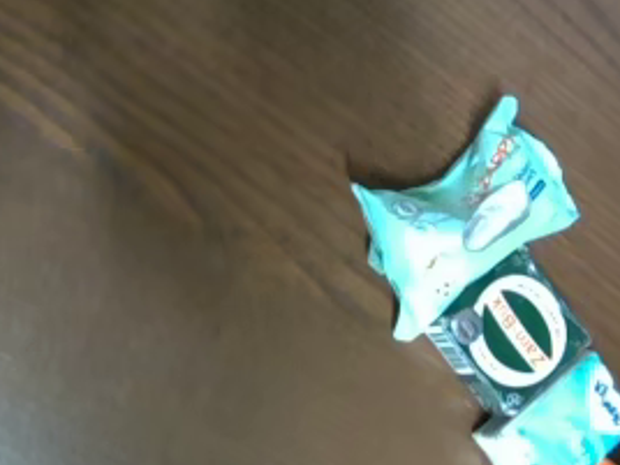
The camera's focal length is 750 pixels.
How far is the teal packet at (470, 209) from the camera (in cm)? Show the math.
Physical size: about 10.7 cm
Endpoints: (373, 268), (556, 159)
Size in pixels = sqrt((556 - 373)^2 + (268 - 159)^2) = 213 px
Distance from the camera = focal length * physical size / size in pixels = 750 * 10.7 / 213 = 37.7 cm
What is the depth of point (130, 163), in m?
0.354
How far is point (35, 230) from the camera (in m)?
0.343
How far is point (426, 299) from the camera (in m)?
0.361
